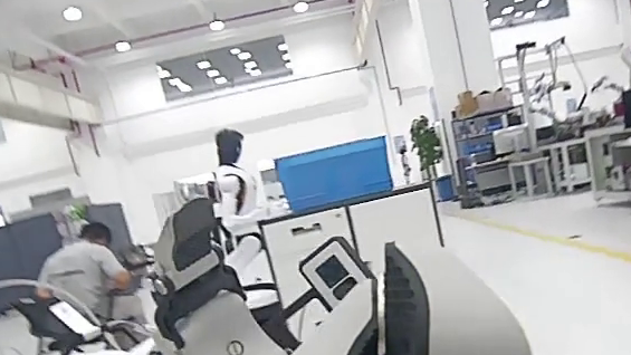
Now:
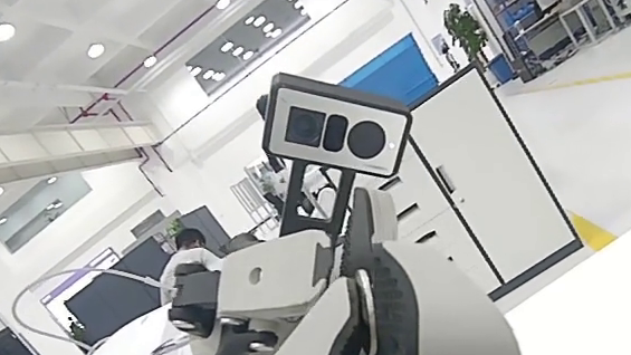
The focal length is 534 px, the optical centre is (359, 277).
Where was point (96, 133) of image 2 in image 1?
[36, 89]
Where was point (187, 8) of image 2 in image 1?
[180, 15]
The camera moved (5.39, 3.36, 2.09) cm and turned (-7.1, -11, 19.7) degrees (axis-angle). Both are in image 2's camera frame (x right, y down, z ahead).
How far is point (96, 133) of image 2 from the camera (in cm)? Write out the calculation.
Same point in image 1: (36, 89)
Lens distortion: too large to triangulate
Depth by eye: about 636.1 cm
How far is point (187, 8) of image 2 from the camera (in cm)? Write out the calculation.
Same point in image 1: (180, 15)
Lens distortion: too large to triangulate
Depth by eye: about 624.5 cm
